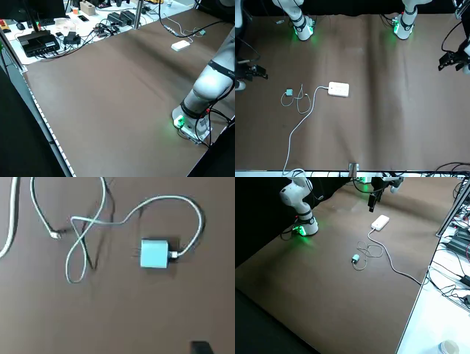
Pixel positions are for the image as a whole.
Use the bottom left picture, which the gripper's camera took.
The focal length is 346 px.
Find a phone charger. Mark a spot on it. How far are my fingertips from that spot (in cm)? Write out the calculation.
Where the fingertips would meet: at (91, 345), depth ≈ 15.6 cm
Phone charger: at (154, 255), depth ≈ 55.0 cm
Ahead = object depth - fingertip depth = 55.0 - 15.6 = 39.4 cm
Right of the fingertips ≈ 7.8 cm
Down from the fingertips ≈ -0.5 cm
Distance = sqrt(ahead^2 + right^2 + down^2) = sqrt(39.4^2 + 7.8^2 + (-0.5)^2) = 40.2 cm
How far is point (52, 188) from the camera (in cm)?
56.0
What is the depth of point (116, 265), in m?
0.584
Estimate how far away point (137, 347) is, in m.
0.617
